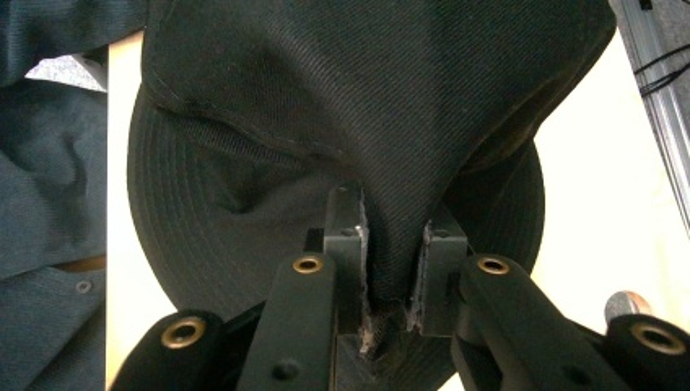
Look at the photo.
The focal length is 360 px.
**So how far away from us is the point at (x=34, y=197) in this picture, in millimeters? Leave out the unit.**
363

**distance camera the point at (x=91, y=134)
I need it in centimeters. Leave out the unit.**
42.4

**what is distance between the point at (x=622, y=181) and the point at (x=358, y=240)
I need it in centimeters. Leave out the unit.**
42.9

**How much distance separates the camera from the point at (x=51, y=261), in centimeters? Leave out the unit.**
34.9

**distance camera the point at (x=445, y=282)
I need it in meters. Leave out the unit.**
0.080

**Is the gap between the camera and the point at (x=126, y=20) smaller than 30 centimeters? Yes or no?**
no

